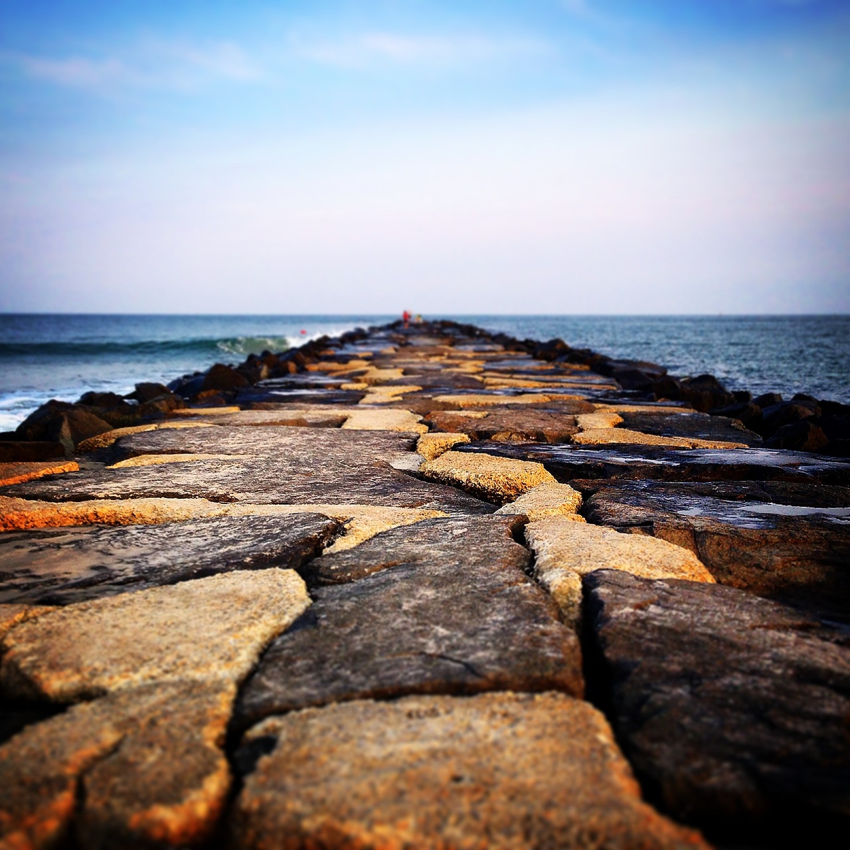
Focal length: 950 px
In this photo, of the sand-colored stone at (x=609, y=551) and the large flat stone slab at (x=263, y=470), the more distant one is the large flat stone slab.
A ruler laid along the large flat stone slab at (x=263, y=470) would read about 2.05 metres.
